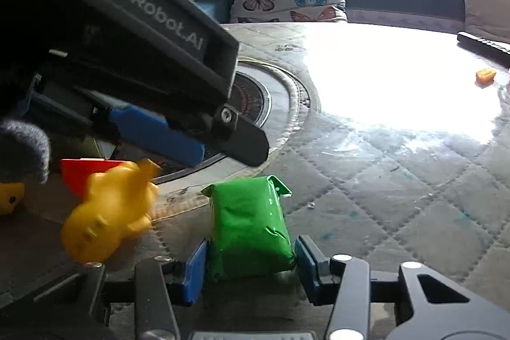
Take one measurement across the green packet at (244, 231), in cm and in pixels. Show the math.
Real span ≈ 3.3 cm
Endpoints: (211, 234), (287, 228)
Apparent span = sqrt((287 - 211)^2 + (234 - 228)^2) = 76 px
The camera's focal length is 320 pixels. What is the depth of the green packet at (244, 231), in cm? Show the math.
Distance from the camera = focal length * real span / apparent span = 320 * 3.3 / 76 = 13.9 cm
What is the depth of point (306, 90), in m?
0.336
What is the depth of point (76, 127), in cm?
13.4
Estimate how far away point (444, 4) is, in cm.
143.5
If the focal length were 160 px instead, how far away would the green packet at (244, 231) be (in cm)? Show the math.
Distance from the camera = focal length * real span / apparent span = 160 * 3.3 / 76 = 6.9 cm
